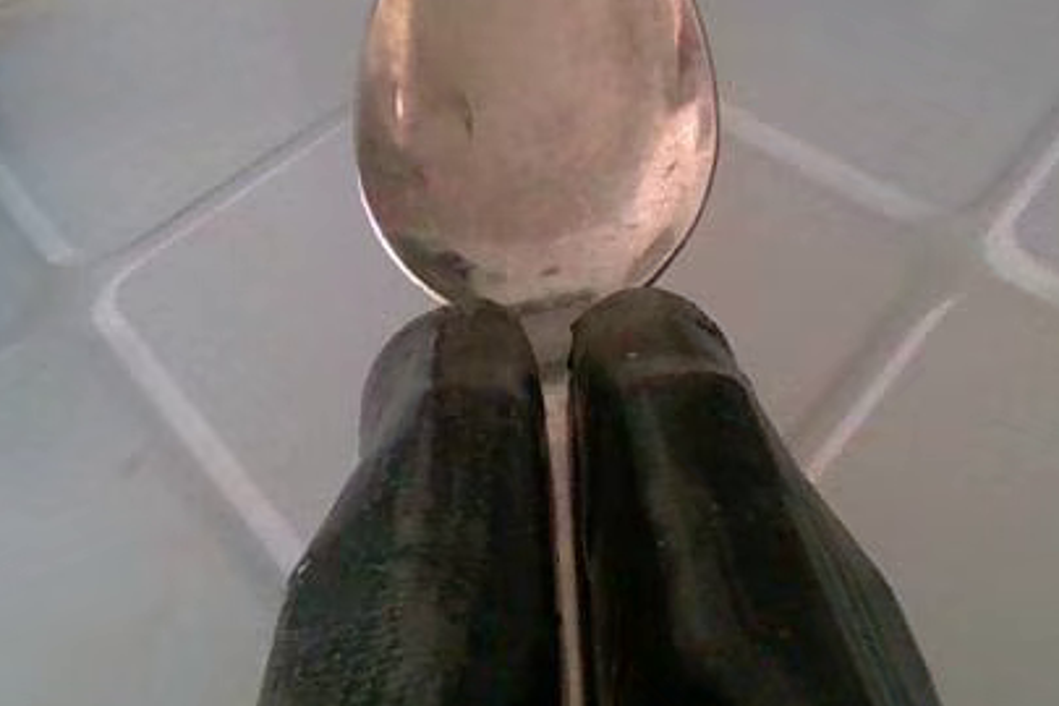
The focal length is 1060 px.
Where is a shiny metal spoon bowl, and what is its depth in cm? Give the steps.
Location: (532, 69)
Opposite edges: (362, 61), (712, 61)
Span in pixels = 712 − 362 = 350 px
Physical span ≈ 4.1 cm
Depth = focal length × physical span ÷ span in pixels = 1060 × 4.1 ÷ 350 = 12.4 cm
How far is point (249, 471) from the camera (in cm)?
12.9
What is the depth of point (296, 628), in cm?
6.4
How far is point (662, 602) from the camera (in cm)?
6.2
